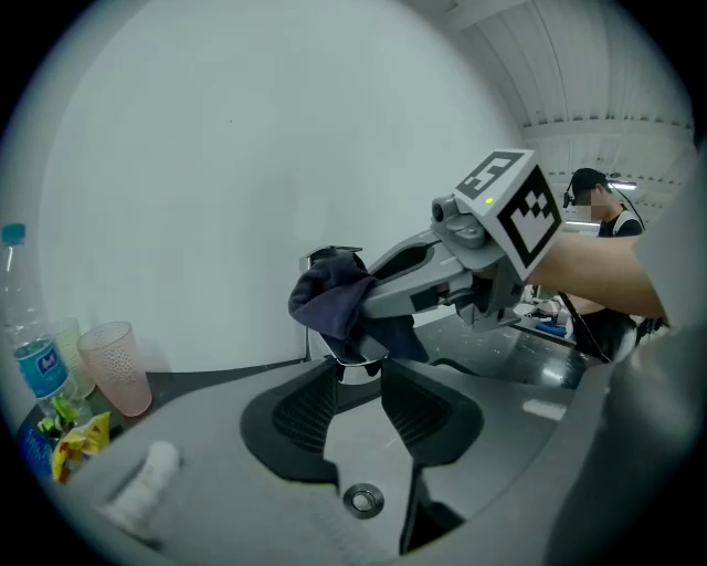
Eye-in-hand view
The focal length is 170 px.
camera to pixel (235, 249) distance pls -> That's 199 mm.
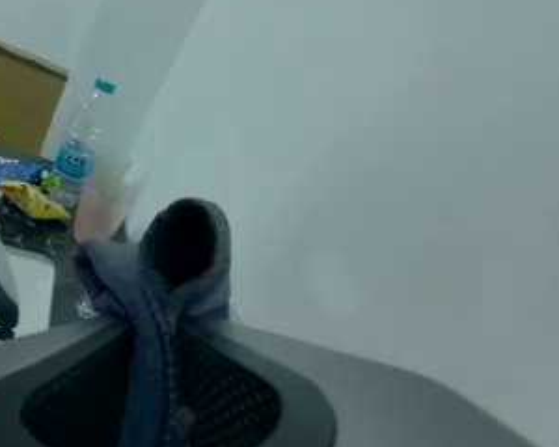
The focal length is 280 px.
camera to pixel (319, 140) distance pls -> That's 233 mm.
